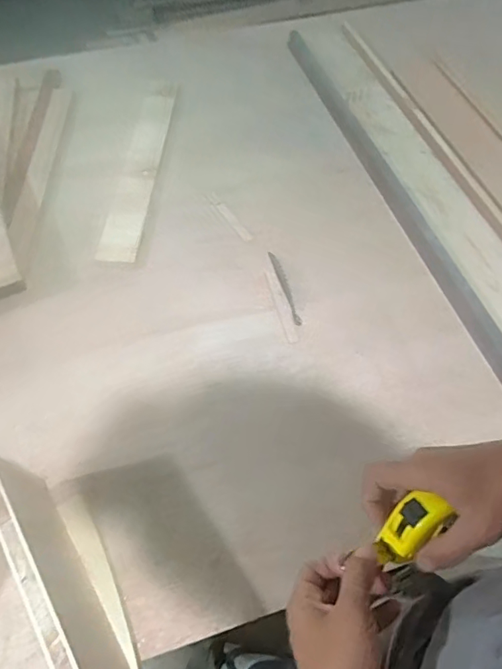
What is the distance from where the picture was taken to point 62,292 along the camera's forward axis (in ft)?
2.435

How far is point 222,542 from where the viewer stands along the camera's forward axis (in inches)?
21.47

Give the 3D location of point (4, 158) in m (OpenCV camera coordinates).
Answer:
(-0.485, -0.346, 0.879)

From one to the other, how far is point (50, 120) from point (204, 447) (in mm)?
834

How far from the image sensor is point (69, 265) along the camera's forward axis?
0.771 meters

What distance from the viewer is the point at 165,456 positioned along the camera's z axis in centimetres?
59.7

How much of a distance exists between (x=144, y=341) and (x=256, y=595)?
0.386 m

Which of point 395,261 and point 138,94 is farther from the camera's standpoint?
point 138,94

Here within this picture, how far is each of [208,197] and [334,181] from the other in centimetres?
27.5

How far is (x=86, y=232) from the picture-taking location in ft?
2.671

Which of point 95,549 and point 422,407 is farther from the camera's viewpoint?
point 422,407

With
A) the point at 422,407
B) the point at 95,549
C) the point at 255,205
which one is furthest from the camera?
the point at 255,205

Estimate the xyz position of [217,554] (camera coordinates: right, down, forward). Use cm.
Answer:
(-4.0, 26.5, 53.9)

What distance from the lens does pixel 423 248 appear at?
794mm

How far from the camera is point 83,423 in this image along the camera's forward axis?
633 millimetres

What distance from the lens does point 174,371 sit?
26.56 inches

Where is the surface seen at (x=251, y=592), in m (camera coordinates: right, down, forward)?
(0.000, 0.301, 0.521)

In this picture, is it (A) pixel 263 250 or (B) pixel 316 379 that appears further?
(A) pixel 263 250

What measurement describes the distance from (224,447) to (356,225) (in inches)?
19.68

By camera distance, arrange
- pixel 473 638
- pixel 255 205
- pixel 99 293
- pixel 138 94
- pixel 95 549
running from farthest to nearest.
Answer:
pixel 138 94, pixel 255 205, pixel 99 293, pixel 95 549, pixel 473 638

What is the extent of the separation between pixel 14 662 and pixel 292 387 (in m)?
0.459

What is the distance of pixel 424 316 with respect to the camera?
71.7 cm

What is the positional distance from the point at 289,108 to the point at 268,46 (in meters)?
0.273
